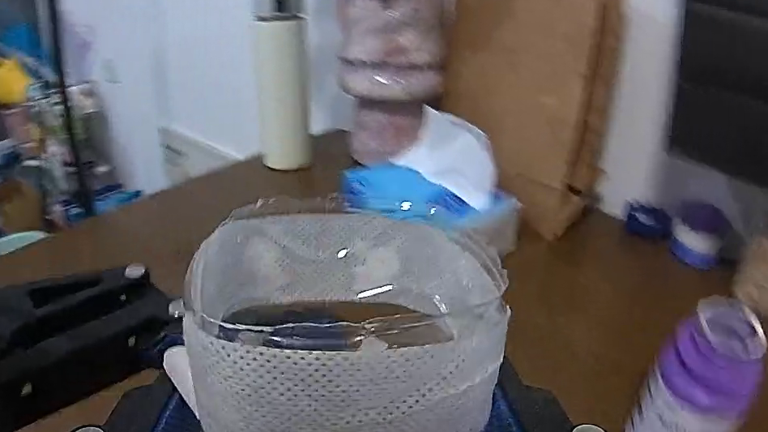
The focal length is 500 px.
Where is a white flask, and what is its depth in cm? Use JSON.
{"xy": [282, 81], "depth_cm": 56.6}
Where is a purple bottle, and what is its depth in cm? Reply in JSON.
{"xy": [701, 389], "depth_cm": 18.2}
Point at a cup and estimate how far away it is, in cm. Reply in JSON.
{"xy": [349, 373], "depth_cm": 7.7}
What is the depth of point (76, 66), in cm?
173.2
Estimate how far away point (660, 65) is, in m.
0.401
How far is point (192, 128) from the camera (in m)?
1.174
